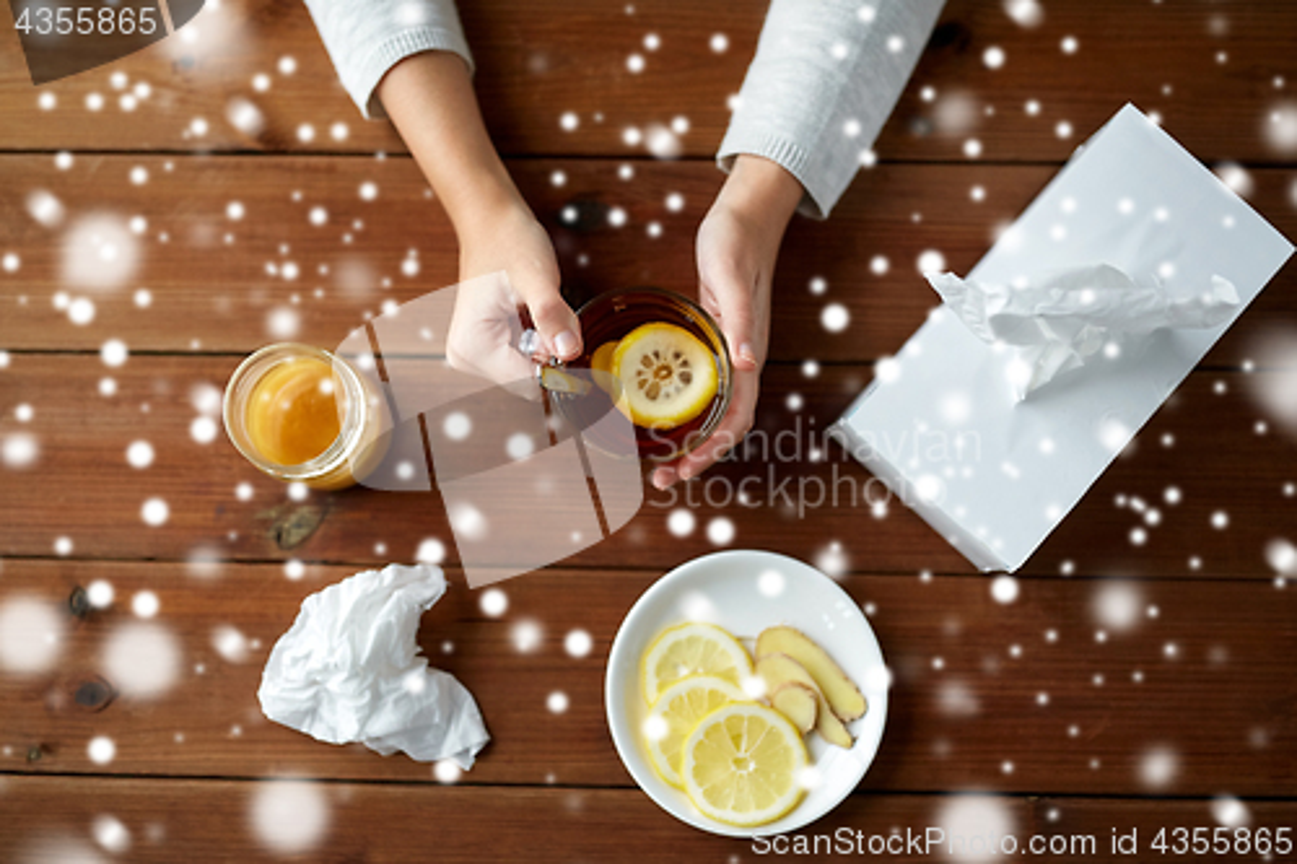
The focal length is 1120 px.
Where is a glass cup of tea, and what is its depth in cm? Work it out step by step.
Position in the image: (647, 374)
Opposite edges: (595, 299), (699, 444)
Span in the image = √((699 − 595)² + (444 − 299)²) = 178 px
True span ≈ 8.3 cm
Distance = focal length × true span ÷ span in the image = 1120 × 8.3 ÷ 178 = 52.2 cm
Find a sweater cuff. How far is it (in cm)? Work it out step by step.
Position in the image: (398, 55)
Opposite edges: (351, 94), (457, 32)
Span in the image = √((457 − 351)² + (94 − 32)²) = 123 px
True span ≈ 6.3 cm
Distance = focal length × true span ÷ span in the image = 1120 × 6.3 ÷ 123 = 57.4 cm
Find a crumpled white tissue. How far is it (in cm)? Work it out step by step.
Position in the image: (1075, 315)
Opposite edges: (961, 320), (1238, 304)
Span in the image = √((1238 − 961)² + (320 − 304)²) = 277 px
True span ≈ 13.1 cm
Distance = focal length × true span ÷ span in the image = 1120 × 13.1 ÷ 277 = 53.0 cm
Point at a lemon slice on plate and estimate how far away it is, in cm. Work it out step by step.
Position in the image: (745, 766)
Opposite edges: (680, 764), (805, 766)
Span in the image = √((805 − 680)² + (766 − 764)²) = 125 px
True span ≈ 6.2 cm
Distance = focal length × true span ÷ span in the image = 1120 × 6.2 ÷ 125 = 55.6 cm
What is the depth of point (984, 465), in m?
0.547
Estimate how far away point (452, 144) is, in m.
0.575
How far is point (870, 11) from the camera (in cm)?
56.5
